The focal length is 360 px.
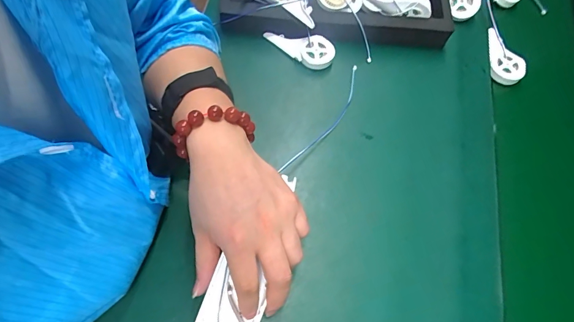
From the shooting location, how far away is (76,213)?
0.28 metres

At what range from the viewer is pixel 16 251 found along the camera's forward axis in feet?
0.79

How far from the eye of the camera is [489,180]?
40.8cm

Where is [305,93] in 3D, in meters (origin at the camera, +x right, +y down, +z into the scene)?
(0.023, -0.084, 0.462)

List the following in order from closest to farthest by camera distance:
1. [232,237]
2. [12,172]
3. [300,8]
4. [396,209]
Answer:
[12,172] < [232,237] < [396,209] < [300,8]

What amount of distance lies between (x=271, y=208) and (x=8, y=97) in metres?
0.19

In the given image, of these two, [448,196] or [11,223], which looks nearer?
[11,223]

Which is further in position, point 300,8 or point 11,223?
point 300,8

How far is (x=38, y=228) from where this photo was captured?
25.4 centimetres

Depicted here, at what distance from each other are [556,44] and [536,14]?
5.7cm

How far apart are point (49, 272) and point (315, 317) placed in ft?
0.76

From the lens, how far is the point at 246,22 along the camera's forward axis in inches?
19.13

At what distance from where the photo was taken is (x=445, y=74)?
0.48 meters

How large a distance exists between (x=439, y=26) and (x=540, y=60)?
0.657 feet

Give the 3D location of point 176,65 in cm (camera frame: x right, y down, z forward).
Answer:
(-11.2, -9.6, 36.7)

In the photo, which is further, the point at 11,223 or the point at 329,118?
the point at 329,118

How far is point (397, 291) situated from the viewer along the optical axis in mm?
367

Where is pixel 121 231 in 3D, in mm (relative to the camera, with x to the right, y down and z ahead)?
(-144, 62, 311)

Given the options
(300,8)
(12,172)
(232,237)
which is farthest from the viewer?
(300,8)

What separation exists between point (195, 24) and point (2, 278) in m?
0.28

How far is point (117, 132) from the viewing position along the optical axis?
258 mm

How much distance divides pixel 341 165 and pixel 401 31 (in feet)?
0.68

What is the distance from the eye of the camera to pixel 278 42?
1.560 ft
